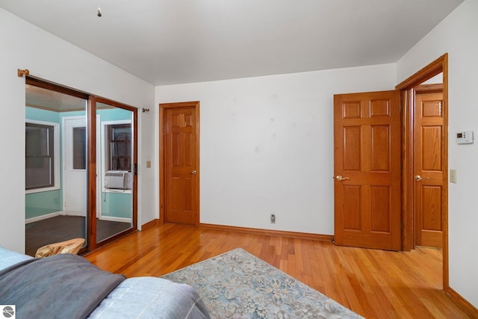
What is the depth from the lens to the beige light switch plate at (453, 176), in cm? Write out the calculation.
Opposite edges: (453, 168), (453, 183)
Real size across the line of sight ≈ 13.3 cm
Apparent size = 183 - 168 = 15 px
Focal length ≈ 210 px
Distance = focal length * real size / apparent size = 210 * 13.3 / 15 = 186.2 cm
